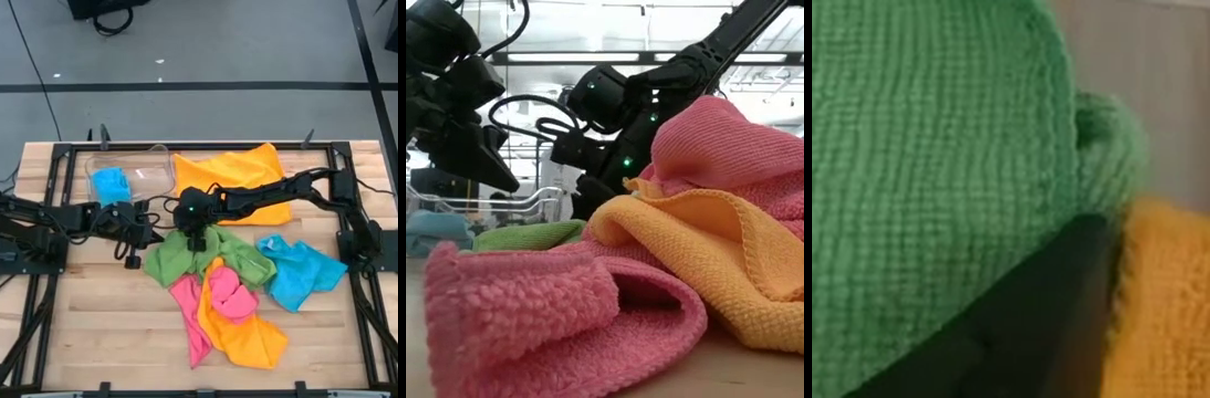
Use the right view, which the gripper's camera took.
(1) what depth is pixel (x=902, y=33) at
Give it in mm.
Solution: approximately 117 millimeters
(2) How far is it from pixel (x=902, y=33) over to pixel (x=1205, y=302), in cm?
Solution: approximately 6.0 centimeters
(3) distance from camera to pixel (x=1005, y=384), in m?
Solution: approximately 0.065 meters
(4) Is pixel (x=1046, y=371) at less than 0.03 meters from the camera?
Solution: no
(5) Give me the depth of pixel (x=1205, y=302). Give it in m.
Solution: approximately 0.121 meters
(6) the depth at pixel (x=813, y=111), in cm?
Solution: approximately 11.5 centimeters
